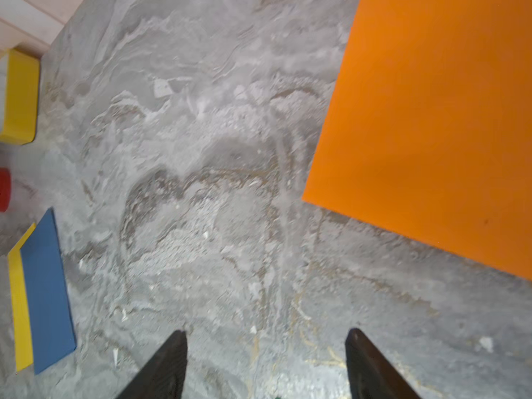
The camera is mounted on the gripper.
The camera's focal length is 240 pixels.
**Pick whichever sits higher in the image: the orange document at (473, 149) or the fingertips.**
the orange document at (473, 149)

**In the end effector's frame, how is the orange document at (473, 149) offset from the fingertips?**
right 109 millimeters, up 55 millimeters, forward 67 millimeters

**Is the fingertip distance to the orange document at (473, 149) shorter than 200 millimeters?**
yes

